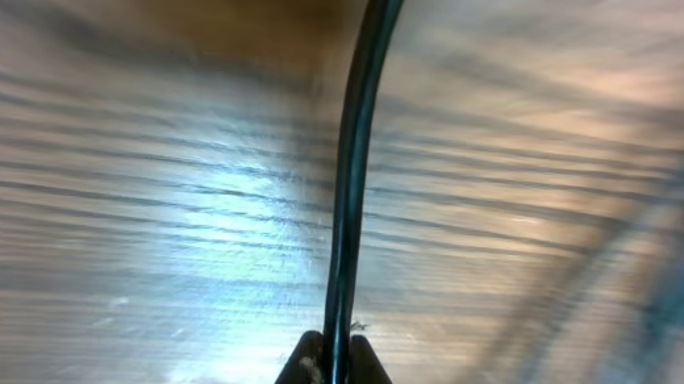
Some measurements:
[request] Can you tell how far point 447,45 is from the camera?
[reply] about 89 millimeters
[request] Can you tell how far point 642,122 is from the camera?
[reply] about 105 millimeters
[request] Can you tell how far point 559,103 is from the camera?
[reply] about 100 millimeters
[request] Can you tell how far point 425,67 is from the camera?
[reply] about 92 millimeters
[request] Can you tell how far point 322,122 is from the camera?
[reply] about 96 millimeters
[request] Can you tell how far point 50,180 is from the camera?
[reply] about 98 millimeters
